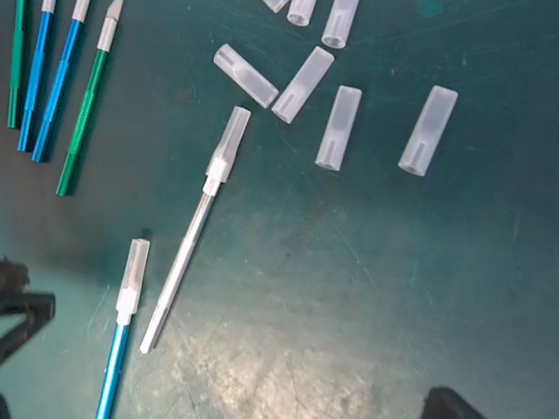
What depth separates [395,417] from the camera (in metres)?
0.228

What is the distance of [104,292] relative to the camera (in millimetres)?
262

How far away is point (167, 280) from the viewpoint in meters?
0.250

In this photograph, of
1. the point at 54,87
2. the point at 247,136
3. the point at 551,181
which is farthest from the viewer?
the point at 54,87

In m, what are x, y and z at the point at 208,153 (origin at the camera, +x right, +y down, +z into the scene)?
(-0.043, -0.032, 0.251)

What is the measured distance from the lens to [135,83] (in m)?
0.262

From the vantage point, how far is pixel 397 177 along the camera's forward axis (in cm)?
23.0

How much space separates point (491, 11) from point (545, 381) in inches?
6.30

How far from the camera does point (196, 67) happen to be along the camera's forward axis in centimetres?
25.4

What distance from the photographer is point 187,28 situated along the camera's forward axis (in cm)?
25.5

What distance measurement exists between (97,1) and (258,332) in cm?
22.5

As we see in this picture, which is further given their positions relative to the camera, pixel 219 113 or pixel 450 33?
pixel 219 113

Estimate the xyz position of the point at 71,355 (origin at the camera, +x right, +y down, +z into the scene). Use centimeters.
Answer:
(-13.4, 8.7, 26.5)

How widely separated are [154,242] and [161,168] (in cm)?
4.3

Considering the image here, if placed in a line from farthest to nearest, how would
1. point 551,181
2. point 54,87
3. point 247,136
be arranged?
point 54,87 → point 247,136 → point 551,181

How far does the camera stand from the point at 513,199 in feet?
0.724

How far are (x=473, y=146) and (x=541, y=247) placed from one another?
0.051 meters

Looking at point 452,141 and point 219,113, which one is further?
point 219,113

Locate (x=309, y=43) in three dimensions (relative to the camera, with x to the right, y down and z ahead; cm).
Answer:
(1.5, -8.7, 24.1)

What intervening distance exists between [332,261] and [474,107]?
0.097 m

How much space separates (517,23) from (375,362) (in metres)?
0.166

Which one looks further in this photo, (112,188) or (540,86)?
(112,188)

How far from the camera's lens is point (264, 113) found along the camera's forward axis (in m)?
0.245
